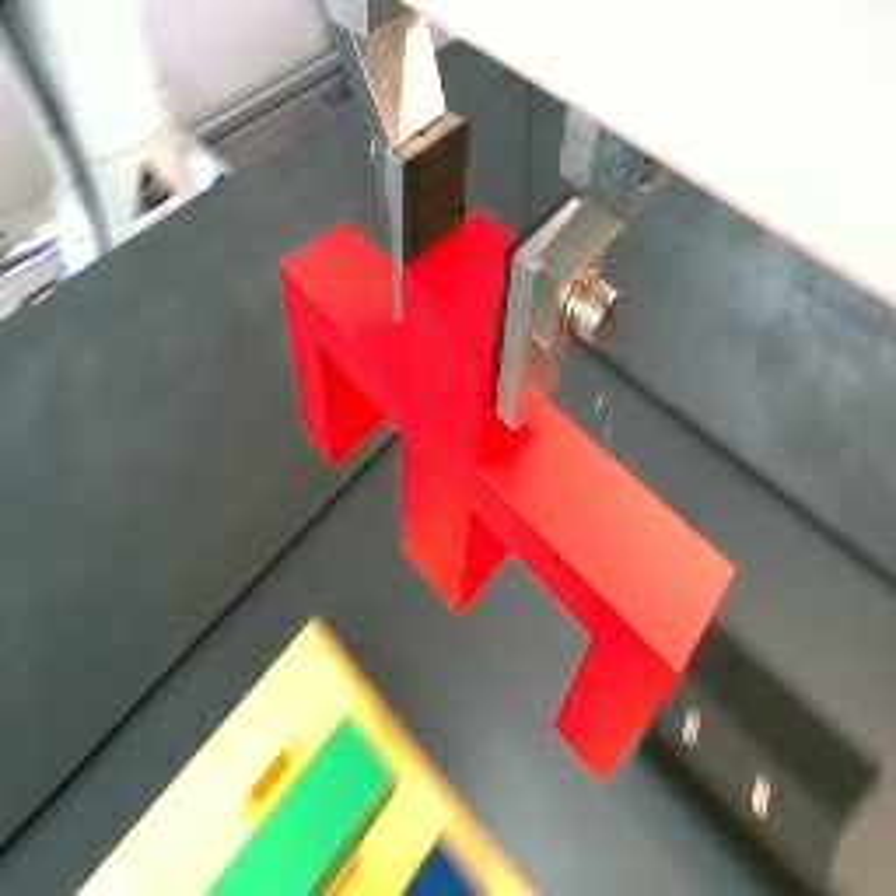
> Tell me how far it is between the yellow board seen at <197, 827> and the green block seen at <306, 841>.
7.4 centimetres.
